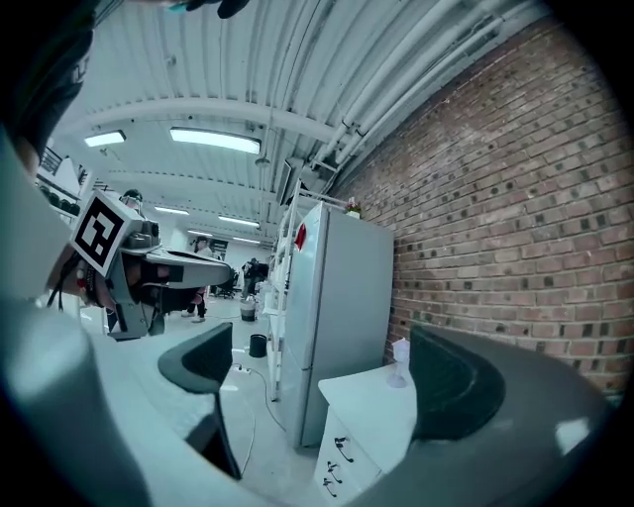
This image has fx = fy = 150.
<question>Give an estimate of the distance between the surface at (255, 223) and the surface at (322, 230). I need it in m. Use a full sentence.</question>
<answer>Measured point to point, the surface at (255, 223) and the surface at (322, 230) are 3.990 m apart.</answer>
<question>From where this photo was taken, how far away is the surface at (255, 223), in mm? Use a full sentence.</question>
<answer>The distance from the camera to the surface at (255, 223) is 4225 mm.</answer>
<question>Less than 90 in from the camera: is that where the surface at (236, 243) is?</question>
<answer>Nope.</answer>
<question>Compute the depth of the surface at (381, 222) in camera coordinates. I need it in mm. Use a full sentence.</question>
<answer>The surface at (381, 222) is at a depth of 1169 mm.</answer>
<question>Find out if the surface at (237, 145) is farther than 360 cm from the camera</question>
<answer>Nope.</answer>
